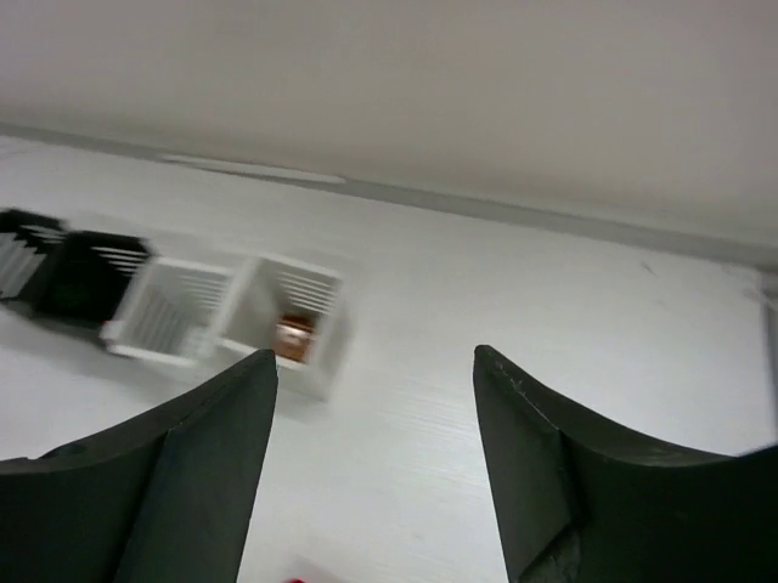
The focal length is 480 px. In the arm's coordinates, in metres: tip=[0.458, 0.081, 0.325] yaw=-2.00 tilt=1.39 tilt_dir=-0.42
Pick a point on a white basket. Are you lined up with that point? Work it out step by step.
White basket: pixel (285, 284)
Going straight down, the gripper lands at: (402, 490)
Gap right in the image ≈ -0.099 m
Gap up in the image ≈ 0.161 m
Image right, in the arm's axes = (cos(yaw), sin(yaw)) = (cos(-2.00), sin(-2.00)) = (-0.416, -0.909)
Image up, in the arm's axes = (-sin(yaw), cos(yaw)) = (0.909, -0.416)
Move = gap right × image right + gap up × image up = -0.099 × (-0.416, -0.909) + 0.161 × (0.909, -0.416) = (0.188, 0.023) m
Goal = tip + move = (0.458, 0.081) + (0.188, 0.023) = (0.646, 0.104) m
Distance to move = √(0.188² + 0.023²) = 0.189 m
Lined up (within 0.02 m)? 0.189 ≥ 0.02, so no
